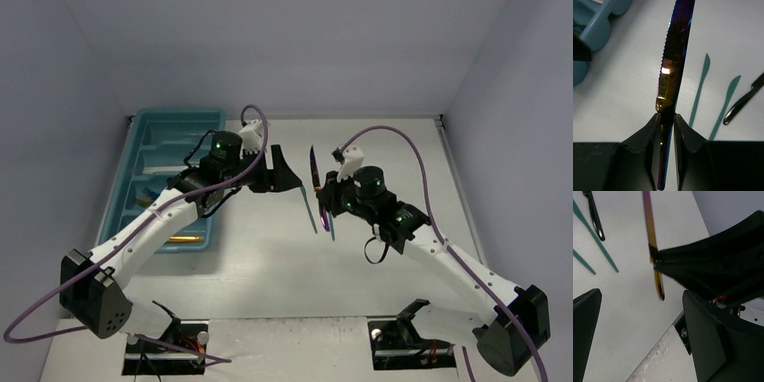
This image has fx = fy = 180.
<question>Please estimate how far the black knife @ column 589, row 196 lies ahead of the gripper tips along its pointing axis.</question>
<answer>approximately 28.2 cm</answer>
<question>Give me the side offset to the black knife @ column 589, row 196, measured from the fingertips.</question>
<answer>left: 11.9 cm</answer>
